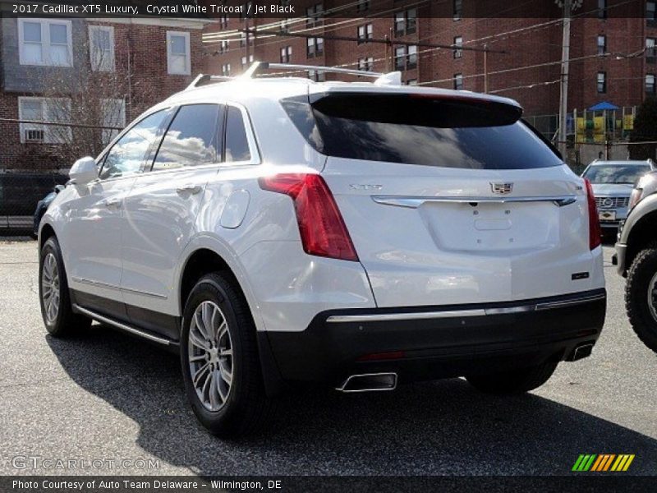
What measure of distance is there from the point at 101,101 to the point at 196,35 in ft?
24.4

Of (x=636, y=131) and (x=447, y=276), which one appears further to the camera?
(x=636, y=131)

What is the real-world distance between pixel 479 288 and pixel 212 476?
1.49 metres

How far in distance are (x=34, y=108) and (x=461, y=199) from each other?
2954 cm

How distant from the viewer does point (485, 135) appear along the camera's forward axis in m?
4.09

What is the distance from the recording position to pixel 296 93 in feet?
13.2

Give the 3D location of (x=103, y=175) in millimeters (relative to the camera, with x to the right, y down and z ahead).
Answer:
(-1656, -522, 5816)

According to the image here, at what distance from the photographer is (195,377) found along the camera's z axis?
4.27 meters

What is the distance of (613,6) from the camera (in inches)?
2165

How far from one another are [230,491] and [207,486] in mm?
117

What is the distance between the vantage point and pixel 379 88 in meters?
3.98

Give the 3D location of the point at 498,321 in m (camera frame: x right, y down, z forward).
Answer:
(0.79, 0.35, 3.66)

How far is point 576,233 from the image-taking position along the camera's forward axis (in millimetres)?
4043

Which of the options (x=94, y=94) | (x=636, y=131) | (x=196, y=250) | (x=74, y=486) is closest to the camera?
(x=74, y=486)

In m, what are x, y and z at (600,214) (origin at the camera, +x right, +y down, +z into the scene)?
(5.62, -0.67, 16.36)

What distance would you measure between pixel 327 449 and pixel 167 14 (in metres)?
30.8

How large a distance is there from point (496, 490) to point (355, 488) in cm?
61

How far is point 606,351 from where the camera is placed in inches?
245

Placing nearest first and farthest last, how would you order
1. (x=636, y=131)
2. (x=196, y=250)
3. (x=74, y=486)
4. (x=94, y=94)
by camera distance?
(x=74, y=486) → (x=196, y=250) → (x=94, y=94) → (x=636, y=131)

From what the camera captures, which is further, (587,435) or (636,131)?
(636,131)

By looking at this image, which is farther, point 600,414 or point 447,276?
point 600,414

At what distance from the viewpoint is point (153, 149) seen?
5.15 metres

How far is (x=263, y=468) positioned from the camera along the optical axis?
12.1ft
